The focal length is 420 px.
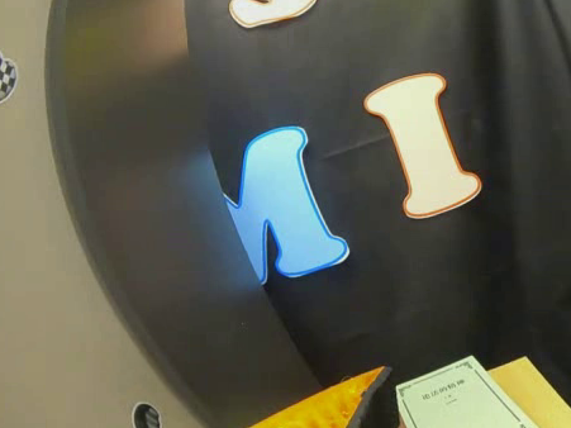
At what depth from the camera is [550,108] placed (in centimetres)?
64.3

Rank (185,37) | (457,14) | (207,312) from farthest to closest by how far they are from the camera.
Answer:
1. (457,14)
2. (185,37)
3. (207,312)

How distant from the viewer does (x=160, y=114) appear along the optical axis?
0.473m

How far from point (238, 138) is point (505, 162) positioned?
55.1cm

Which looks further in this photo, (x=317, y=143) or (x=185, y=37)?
(x=317, y=143)

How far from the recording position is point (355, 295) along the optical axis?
2.663ft

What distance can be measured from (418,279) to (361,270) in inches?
4.76

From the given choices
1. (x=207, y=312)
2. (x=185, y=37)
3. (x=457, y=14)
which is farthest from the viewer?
(x=457, y=14)

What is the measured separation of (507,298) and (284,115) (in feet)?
2.130

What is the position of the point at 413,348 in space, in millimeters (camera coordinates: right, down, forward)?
(258, 338, 812)

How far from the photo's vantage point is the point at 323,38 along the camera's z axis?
0.774 m

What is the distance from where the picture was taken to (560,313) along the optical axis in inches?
28.12

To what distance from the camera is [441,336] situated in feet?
2.622

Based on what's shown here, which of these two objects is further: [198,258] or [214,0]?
[214,0]

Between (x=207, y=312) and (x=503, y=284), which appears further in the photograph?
(x=503, y=284)

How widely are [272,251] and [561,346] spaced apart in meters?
0.704

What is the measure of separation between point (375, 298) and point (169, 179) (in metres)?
0.526

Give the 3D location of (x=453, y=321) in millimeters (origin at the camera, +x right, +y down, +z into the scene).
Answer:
(348, 268, 790)

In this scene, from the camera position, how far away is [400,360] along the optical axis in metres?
0.820

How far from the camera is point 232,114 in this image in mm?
795

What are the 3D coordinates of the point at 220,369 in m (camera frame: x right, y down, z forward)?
(-0.087, 0.179, 0.409)

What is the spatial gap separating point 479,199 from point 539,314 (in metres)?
0.340

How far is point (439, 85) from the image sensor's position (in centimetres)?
74.0
